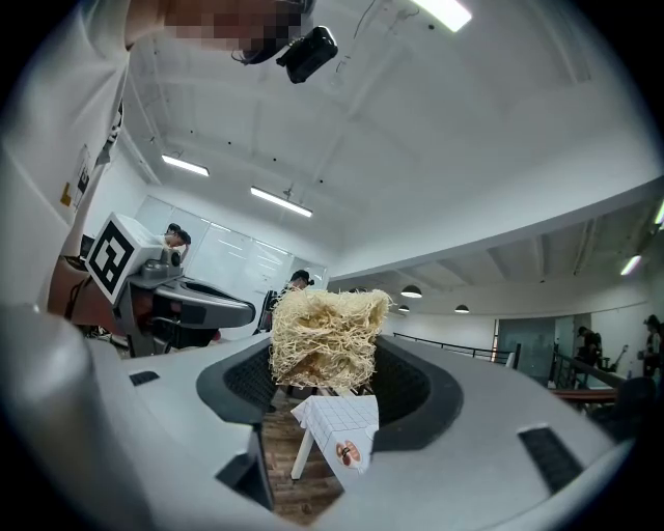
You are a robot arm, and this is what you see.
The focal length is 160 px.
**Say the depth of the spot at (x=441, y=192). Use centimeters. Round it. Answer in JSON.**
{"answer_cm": 169}

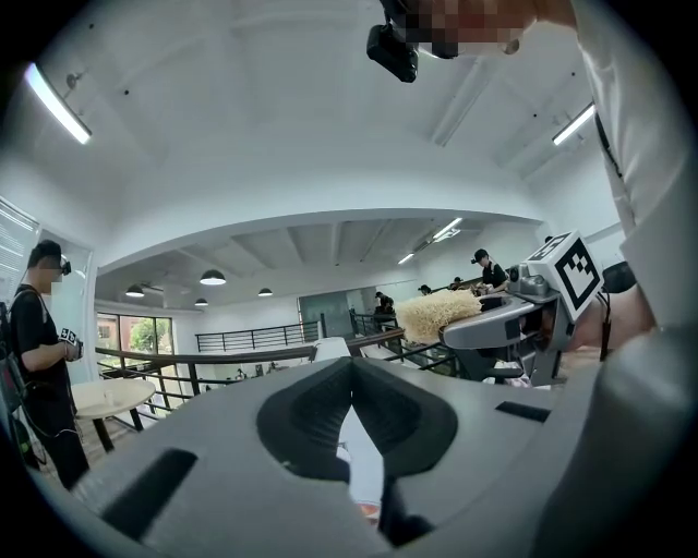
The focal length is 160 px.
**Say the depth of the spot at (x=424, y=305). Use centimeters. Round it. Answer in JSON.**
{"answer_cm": 16}

